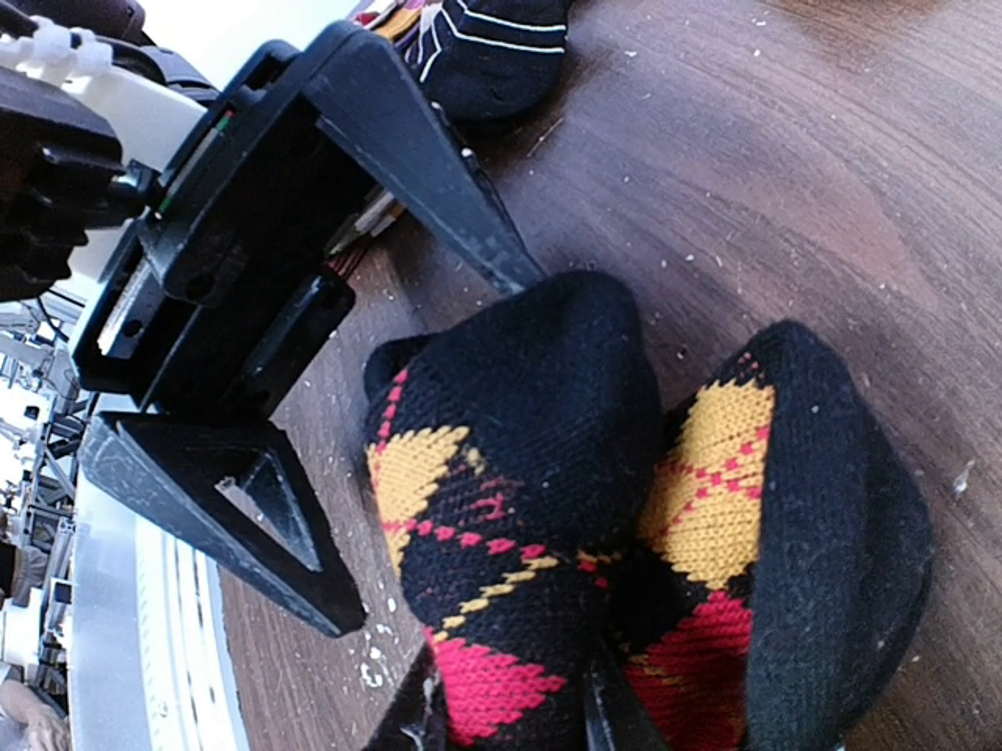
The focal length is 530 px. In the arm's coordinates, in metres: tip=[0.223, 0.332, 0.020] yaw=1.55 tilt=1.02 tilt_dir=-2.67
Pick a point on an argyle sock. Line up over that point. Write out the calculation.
Argyle sock: at (517, 441)
Where the gripper would land: (567, 649)
Gap right in the picture ≈ 0.019 m (as if seen from straight overhead; perspective puts the point's pixel left of the landing spot)
Gap up in the picture ≈ 0.034 m
Picture right, in the arm's axes = (cos(yaw), sin(yaw)) = (cos(1.55), sin(1.55)) = (0.021, 1.000)
Picture up, in the arm's axes = (-sin(yaw), cos(yaw)) = (-1.000, 0.021)
Move = gap right × picture right + gap up × picture up = 0.019 × (0.021, 1.000) + 0.034 × (-1.000, 0.021) = (-0.034, 0.020) m
Target = tip + move = (0.223, 0.332) + (-0.034, 0.020) = (0.189, 0.352) m
Length of the move = √((-0.034)² + 0.020²) = 0.039 m
Lined up to begin with (within 0.02 m)? 0.039 ≥ 0.02, so no
